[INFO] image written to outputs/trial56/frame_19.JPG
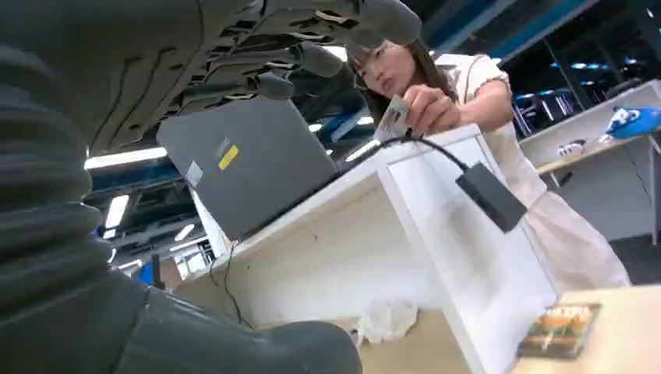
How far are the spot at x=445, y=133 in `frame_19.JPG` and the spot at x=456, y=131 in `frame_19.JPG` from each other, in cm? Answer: 2.6
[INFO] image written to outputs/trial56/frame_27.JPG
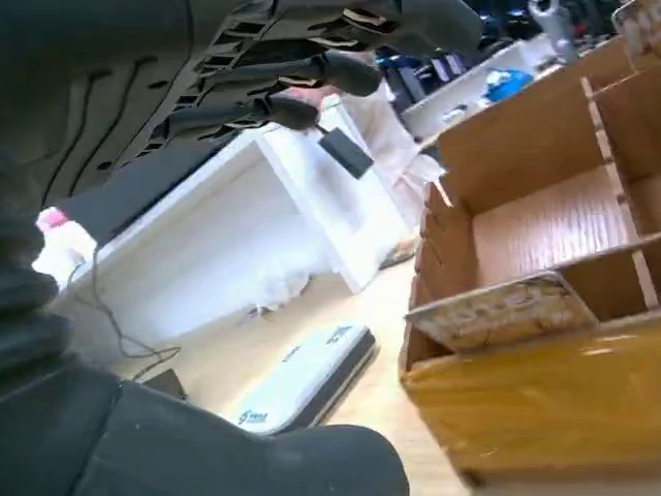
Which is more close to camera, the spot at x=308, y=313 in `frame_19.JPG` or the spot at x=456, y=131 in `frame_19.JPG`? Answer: spot at x=456, y=131 in `frame_19.JPG`
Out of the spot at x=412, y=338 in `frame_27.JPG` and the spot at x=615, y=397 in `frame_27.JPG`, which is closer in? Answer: spot at x=615, y=397 in `frame_27.JPG`
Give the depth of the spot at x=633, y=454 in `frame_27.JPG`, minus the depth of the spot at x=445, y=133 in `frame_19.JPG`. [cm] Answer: -23.6
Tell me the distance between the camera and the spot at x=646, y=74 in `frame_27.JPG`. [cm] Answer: 19.5
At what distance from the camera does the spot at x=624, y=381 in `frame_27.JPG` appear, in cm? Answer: 13.8
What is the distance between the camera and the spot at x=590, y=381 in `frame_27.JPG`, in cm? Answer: 14.3
